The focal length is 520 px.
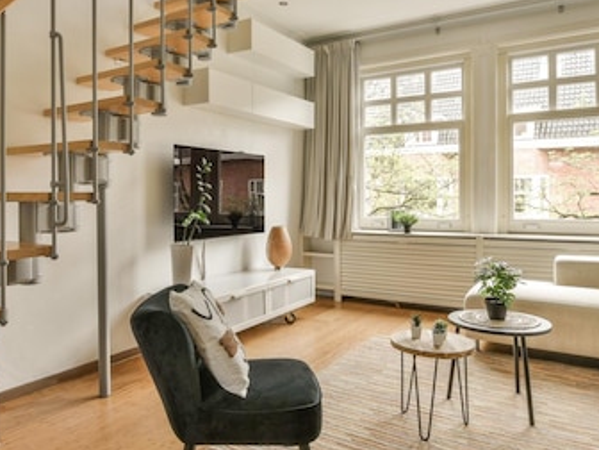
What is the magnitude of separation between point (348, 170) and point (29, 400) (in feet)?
11.9

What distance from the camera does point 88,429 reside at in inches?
99.0

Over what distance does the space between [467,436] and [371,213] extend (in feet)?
10.8

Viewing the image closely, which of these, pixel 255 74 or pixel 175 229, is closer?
pixel 175 229

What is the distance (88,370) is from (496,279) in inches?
99.1

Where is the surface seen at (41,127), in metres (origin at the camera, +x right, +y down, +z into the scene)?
(-1.53, -0.58, 2.90)

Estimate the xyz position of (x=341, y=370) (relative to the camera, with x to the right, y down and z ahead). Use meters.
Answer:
(0.26, 0.93, 3.44)

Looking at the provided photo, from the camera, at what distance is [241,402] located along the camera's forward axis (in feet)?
6.28

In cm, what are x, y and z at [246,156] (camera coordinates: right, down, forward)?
(-48, -62, 454)

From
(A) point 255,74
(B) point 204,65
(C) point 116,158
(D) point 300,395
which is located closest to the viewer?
(D) point 300,395

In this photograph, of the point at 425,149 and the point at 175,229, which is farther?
the point at 425,149

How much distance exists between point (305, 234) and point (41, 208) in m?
3.64

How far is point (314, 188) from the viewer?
5572 mm

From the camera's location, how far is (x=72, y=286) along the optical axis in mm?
3098

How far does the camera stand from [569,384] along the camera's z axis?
333 centimetres

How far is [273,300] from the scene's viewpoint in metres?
4.33

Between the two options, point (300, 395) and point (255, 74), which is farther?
point (255, 74)

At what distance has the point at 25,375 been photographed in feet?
9.41

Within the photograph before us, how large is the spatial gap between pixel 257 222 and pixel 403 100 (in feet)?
6.69

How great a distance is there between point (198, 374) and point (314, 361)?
5.89 ft

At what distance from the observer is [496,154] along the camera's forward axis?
499 cm

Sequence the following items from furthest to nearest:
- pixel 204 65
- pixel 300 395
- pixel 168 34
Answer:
pixel 204 65, pixel 168 34, pixel 300 395

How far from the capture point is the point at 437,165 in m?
5.29
